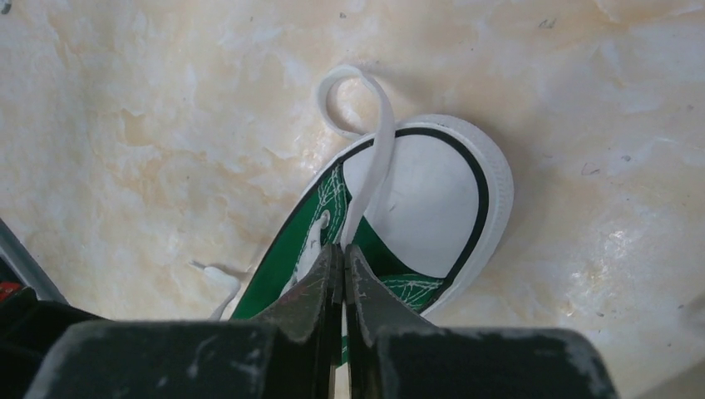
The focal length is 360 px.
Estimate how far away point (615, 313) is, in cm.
16.1
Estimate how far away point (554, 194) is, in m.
0.164
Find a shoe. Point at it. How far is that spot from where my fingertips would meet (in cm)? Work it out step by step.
Where the fingertips would meet: at (343, 251), depth ≈ 14.9 cm
Shoe: at (410, 195), depth ≈ 15.0 cm
Forward = object depth - fingertip depth = 15.0 - 14.9 = 0.1 cm
Right of the fingertips ≈ 2.8 cm
Down from the fingertips ≈ -2.3 cm
Distance = √(forward² + right² + down²) = √(0.1² + 2.8² + (-2.3)²) = 3.6 cm
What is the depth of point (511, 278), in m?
0.179
